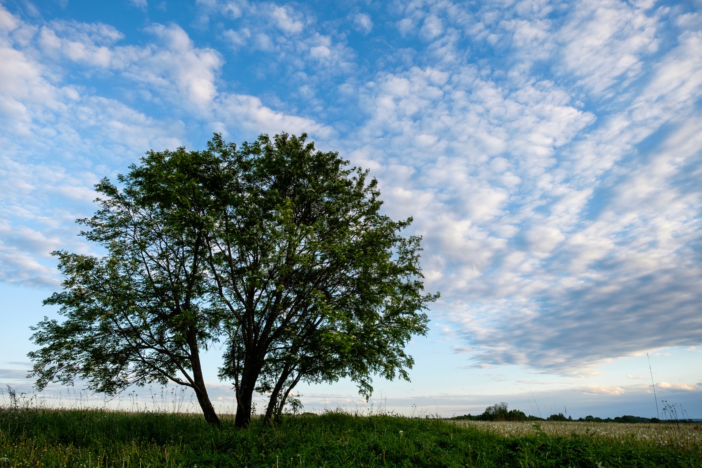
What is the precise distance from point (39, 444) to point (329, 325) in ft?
37.0

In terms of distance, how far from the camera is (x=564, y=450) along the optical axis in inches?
415

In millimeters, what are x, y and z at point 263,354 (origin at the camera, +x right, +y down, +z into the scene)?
(-4124, 5691, 18750)

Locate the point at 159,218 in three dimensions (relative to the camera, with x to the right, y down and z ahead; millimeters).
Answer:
(-9483, -768, 19688)

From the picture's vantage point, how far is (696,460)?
9.95 metres

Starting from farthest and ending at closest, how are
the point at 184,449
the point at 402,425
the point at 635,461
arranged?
the point at 402,425, the point at 184,449, the point at 635,461

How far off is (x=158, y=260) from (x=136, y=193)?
341 centimetres

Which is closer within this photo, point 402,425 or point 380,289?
point 402,425

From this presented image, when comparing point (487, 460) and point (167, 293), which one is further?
point (167, 293)

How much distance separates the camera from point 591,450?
10.1 metres

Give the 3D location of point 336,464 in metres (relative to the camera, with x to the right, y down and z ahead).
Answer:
(-0.38, 6.17, 10.68)

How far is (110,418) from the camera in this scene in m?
18.1

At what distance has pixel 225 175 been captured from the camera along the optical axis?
19.8m

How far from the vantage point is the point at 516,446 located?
37.5 ft

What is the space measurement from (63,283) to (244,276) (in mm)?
7660

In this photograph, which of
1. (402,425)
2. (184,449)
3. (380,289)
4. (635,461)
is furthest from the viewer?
(380,289)

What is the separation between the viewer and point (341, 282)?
20.0 m

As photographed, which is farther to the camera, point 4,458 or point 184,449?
point 184,449

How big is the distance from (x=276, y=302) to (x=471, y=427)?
33.3 ft

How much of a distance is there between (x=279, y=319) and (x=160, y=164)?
9346 mm

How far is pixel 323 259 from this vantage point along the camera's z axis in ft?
63.3

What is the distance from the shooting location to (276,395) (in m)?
19.0

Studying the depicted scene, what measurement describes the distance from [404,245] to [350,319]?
17.3 ft
